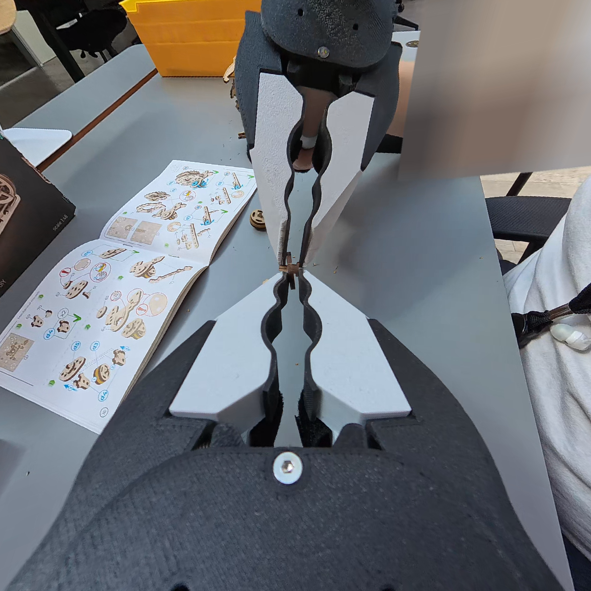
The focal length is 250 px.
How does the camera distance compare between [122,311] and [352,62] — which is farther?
[122,311]

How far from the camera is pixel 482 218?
0.802 ft

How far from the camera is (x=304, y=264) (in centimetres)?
15.0

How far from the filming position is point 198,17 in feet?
1.343

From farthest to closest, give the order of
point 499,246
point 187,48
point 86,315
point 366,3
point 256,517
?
point 499,246, point 187,48, point 86,315, point 366,3, point 256,517

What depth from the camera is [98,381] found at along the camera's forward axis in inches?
7.42

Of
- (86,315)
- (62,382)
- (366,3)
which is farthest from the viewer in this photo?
(86,315)

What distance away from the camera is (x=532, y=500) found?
13.7 cm

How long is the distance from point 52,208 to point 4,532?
0.287 m

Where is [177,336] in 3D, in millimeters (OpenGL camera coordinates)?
(-99, -34, -207)

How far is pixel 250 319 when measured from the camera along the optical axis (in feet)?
0.314

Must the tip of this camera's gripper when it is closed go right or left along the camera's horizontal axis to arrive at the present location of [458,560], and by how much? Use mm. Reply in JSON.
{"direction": "right", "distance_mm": 26}

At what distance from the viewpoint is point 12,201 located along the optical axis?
0.242 meters

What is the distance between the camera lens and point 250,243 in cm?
25.3

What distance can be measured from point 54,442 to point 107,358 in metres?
0.060

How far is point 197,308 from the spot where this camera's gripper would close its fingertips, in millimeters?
112

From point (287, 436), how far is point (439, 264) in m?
0.190

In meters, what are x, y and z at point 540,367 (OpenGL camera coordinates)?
(0.195, -0.057, -0.197)

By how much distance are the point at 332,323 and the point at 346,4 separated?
171mm

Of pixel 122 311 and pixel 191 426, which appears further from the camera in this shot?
pixel 122 311

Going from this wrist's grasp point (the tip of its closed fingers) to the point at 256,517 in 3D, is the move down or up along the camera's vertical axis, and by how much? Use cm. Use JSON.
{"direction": "down", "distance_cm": 5.4}

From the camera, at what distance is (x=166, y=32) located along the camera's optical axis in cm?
43.8

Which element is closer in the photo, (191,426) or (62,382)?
(191,426)

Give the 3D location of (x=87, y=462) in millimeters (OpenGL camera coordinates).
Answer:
(-46, -37, -55)

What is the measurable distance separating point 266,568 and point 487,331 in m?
0.211

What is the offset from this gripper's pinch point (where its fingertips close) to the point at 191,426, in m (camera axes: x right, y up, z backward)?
(-0.025, -0.047, 0.091)

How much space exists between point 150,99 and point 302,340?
54.8 centimetres
